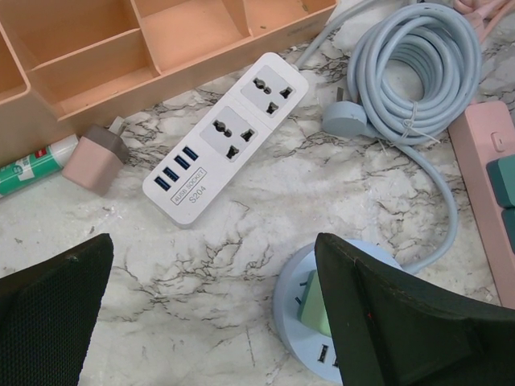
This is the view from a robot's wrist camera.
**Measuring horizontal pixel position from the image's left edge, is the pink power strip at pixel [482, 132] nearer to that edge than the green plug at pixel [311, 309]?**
No.

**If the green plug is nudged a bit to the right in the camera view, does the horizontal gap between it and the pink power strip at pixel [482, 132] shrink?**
Yes.

